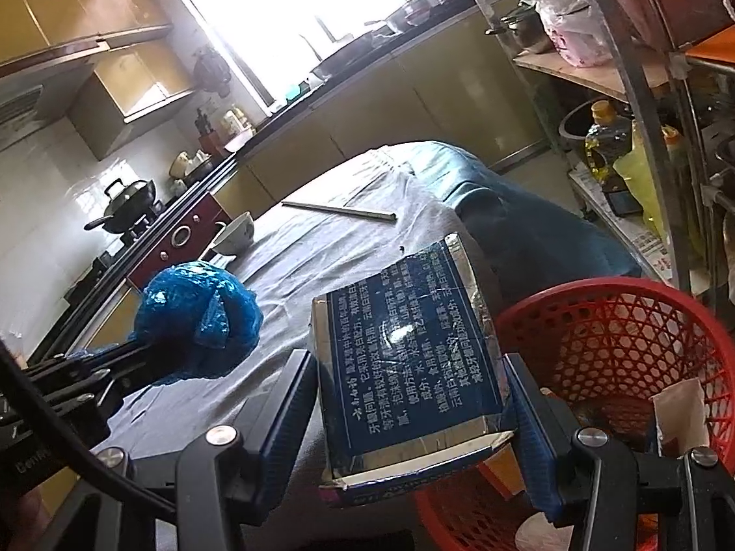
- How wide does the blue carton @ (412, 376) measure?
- 51 mm
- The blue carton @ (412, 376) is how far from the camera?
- 101 mm
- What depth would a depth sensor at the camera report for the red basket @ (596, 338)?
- 317 mm
